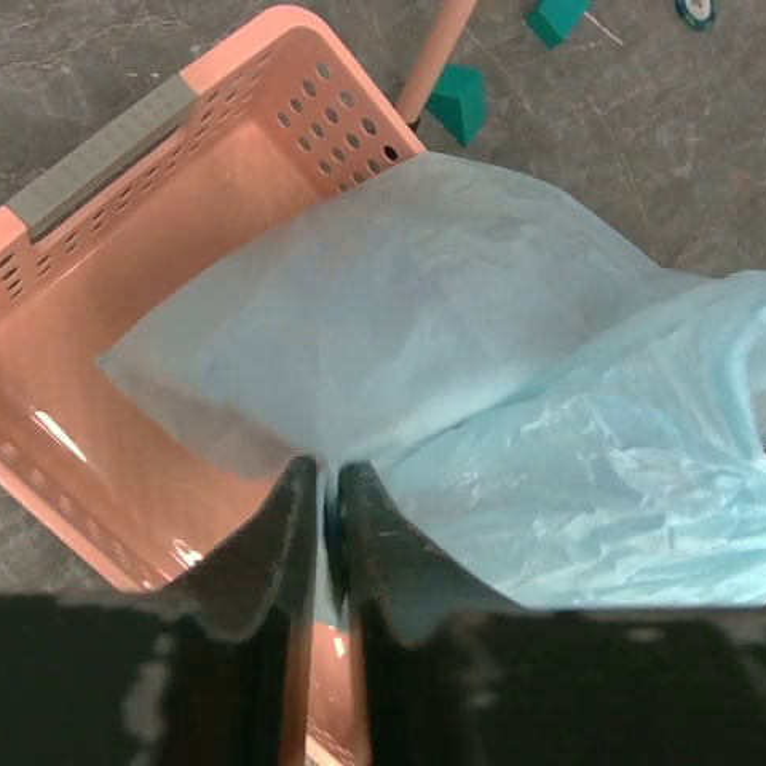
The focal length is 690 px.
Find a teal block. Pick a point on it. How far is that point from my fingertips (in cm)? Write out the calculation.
Where the fingertips would meet: at (330, 471), depth: about 14.9 cm
Teal block: at (457, 110), depth: about 38.6 cm
Forward = object depth - fingertip depth = 38.6 - 14.9 = 23.7 cm
Right of the fingertips: about 6.8 cm
Down from the fingertips: about -17.2 cm
Distance = sqrt(forward^2 + right^2 + down^2) = sqrt(23.7^2 + 6.8^2 + (-17.2)^2) = 30.1 cm
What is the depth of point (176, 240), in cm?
32.8
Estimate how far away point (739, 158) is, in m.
0.502
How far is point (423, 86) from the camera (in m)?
0.339
